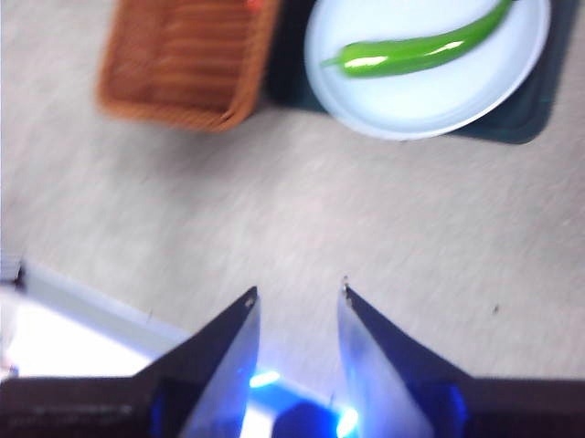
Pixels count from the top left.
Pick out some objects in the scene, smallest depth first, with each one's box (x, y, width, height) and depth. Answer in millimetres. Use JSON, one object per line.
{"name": "dark green tray", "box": [266, 0, 313, 143], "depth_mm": 346}
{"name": "white plate", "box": [305, 0, 245, 140], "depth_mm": 369}
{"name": "green chili pepper", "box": [322, 0, 192, 78], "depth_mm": 371}
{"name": "brown basket", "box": [98, 0, 181, 131], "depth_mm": 474}

